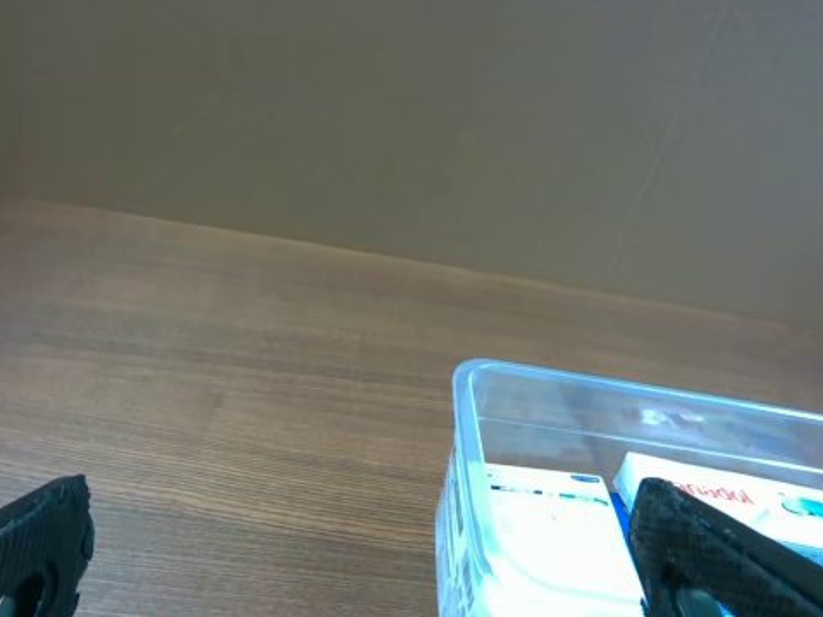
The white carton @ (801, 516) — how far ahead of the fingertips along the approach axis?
0.132 metres

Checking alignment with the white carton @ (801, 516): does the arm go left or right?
right

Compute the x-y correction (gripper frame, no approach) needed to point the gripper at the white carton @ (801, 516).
right 0.218 metres and down 0.143 metres

